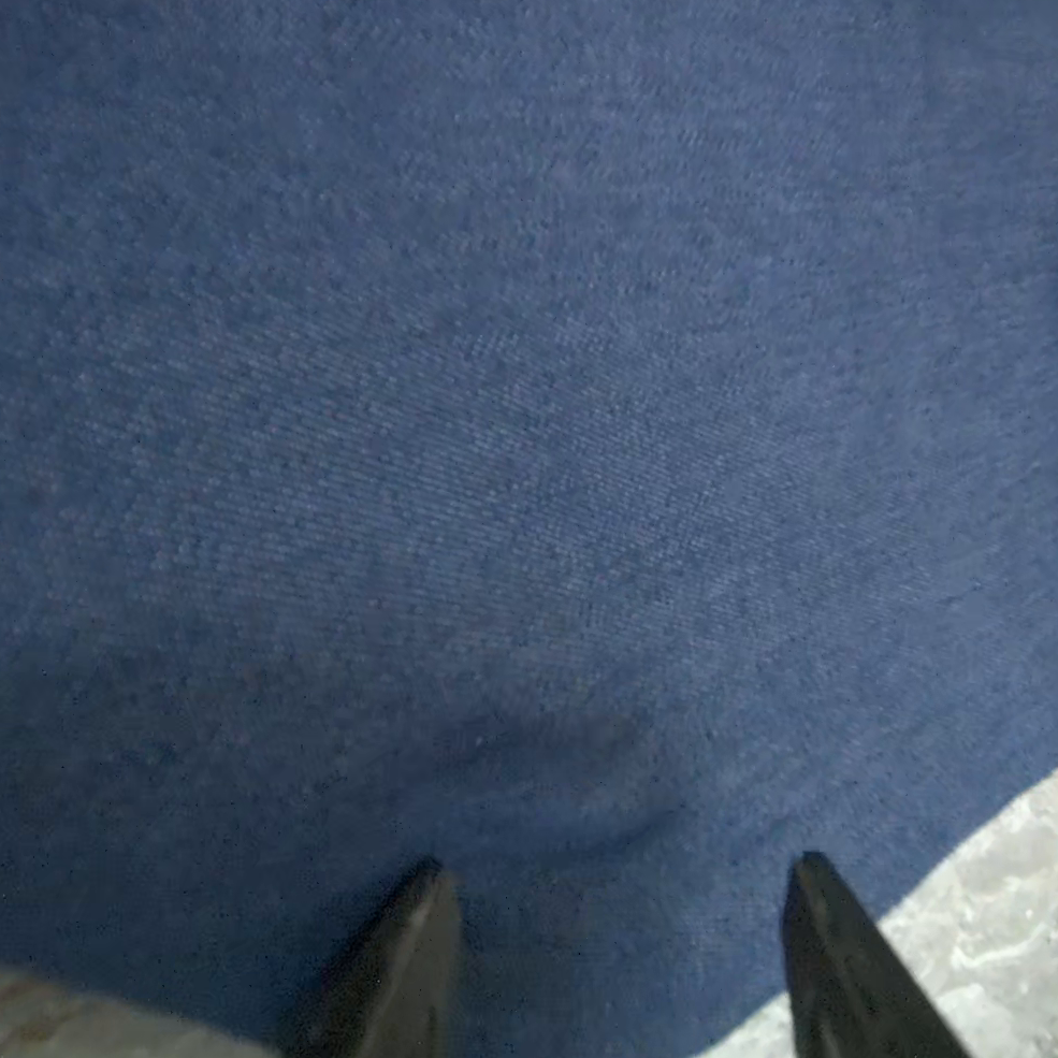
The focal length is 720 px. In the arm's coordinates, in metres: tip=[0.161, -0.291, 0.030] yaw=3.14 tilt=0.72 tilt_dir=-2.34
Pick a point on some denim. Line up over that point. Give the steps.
Denim: pixel (521, 350)
Where the gripper would land: (558, 859)
Offset right in the picture ≈ -0.008 m
Offset up in the picture ≈ 0.068 m
Picture right, in the arm's axes = (cos(yaw), sin(yaw)) = (cos(3.14), sin(3.14)) = (-1.000, 0.002)
Picture up, in the arm's axes = (-sin(yaw), cos(yaw)) = (-0.002, -1.000)
Move = offset right · picture right + offset up · picture up = -0.008 · (-1.000, 0.002) + 0.068 · (-0.002, -1.000) = (0.008, -0.068) m
Goal = tip + move = (0.161, -0.291) + (0.008, -0.068) = (0.169, -0.359) m
Distance to move = √(0.008² + (-0.068)²) = 0.068 m
Lined up to begin with (within 0.02 m)? 0.068 ≥ 0.02, so no
